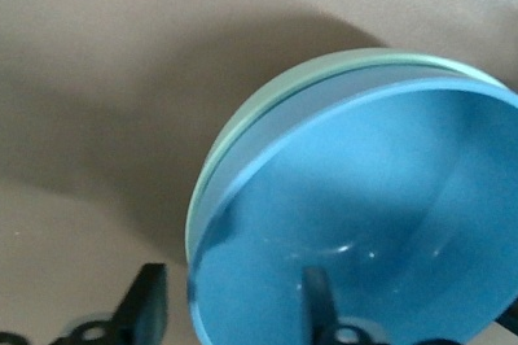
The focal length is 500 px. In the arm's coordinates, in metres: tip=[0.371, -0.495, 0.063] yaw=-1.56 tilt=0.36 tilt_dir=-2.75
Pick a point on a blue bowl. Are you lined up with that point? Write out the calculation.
Blue bowl: at (408, 177)
Where the gripper would land: (224, 234)
Offset right in the picture ≈ 0.082 m
Offset up in the picture ≈ 0.011 m
Picture right, in the arm's axes = (cos(yaw), sin(yaw)) = (cos(-1.56), sin(-1.56)) = (0.011, -1.000)
Picture up, in the arm's axes = (-sin(yaw), cos(yaw)) = (1.000, 0.011)
Move = offset right × picture right + offset up × picture up = 0.082 × (0.011, -1.000) + 0.011 × (1.000, 0.011) = (0.012, -0.082) m
Goal = tip + move = (0.371, -0.495) + (0.012, -0.082) = (0.383, -0.577) m
Length of the move = √(0.012² + (-0.082)²) = 0.083 m
Lined up (within 0.02 m)? 0.083 ≥ 0.02, so no
